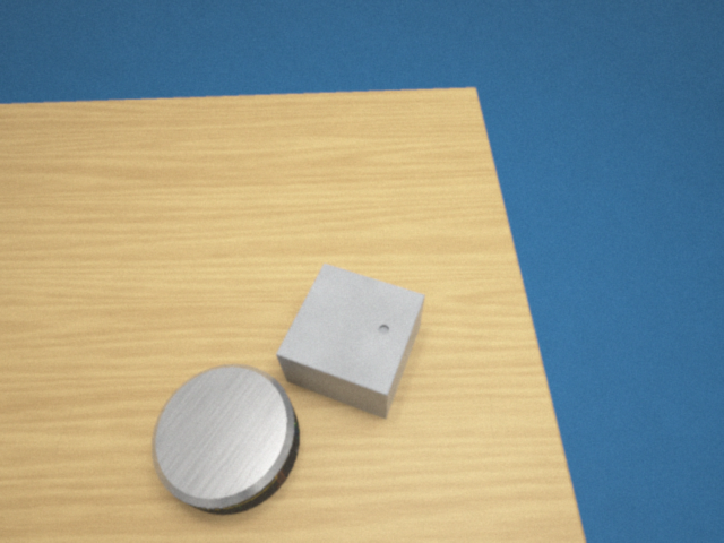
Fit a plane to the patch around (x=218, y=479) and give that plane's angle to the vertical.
Approx. 90 degrees
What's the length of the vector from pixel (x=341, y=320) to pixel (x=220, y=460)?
Approx. 4.3 inches
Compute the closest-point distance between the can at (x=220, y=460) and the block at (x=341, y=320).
Approx. 0.4 inches
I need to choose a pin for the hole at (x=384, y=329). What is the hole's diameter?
Approx. 0.3 inches
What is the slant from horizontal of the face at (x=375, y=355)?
Approx. 0 degrees
